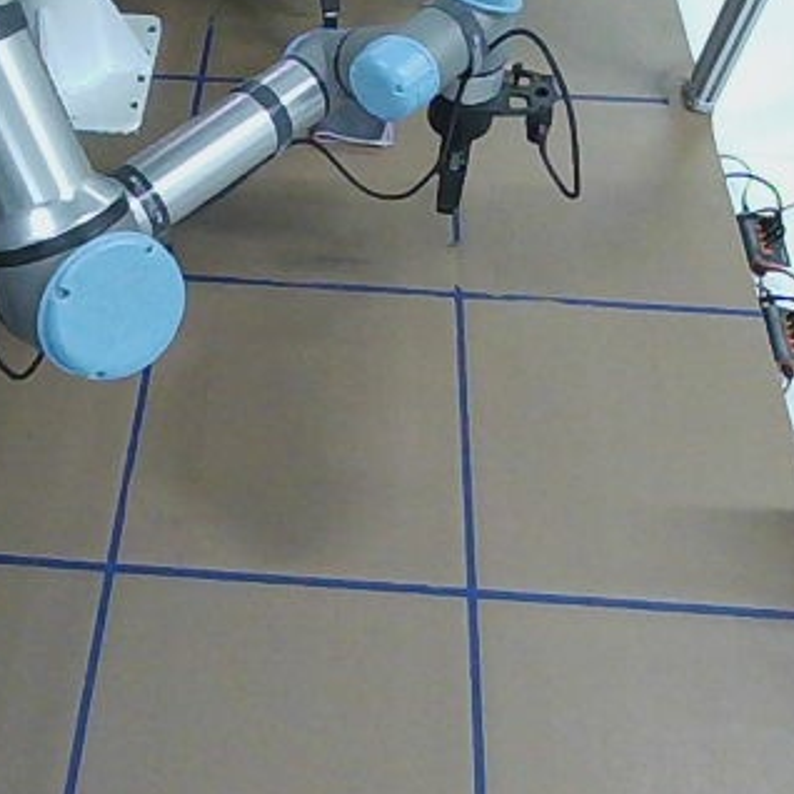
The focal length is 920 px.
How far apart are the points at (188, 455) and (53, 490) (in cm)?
16.1
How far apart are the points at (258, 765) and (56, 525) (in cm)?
34.2
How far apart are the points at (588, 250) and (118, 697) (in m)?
0.832
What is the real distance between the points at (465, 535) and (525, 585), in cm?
8.2
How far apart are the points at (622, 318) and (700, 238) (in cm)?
19.5
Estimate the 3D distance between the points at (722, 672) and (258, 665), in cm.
48.2
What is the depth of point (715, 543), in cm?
103.9
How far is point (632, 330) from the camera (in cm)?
120.8
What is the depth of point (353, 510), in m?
1.060
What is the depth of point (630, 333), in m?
1.205
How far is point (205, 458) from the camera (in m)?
1.099
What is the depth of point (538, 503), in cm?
106.5
